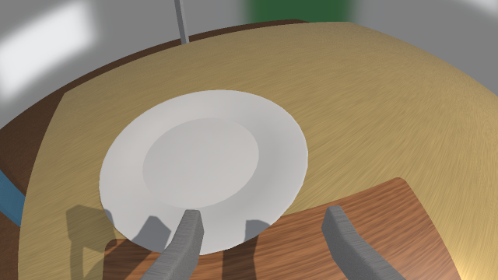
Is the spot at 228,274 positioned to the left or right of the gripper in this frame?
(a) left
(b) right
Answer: a
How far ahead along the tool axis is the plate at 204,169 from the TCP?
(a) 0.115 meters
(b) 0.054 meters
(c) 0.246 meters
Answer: a
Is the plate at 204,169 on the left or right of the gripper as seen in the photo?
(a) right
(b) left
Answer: b
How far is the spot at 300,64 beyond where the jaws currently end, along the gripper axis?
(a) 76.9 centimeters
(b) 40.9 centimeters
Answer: b
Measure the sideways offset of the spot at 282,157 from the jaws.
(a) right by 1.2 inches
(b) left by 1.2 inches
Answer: a
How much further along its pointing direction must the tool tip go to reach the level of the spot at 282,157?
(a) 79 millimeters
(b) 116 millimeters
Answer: b
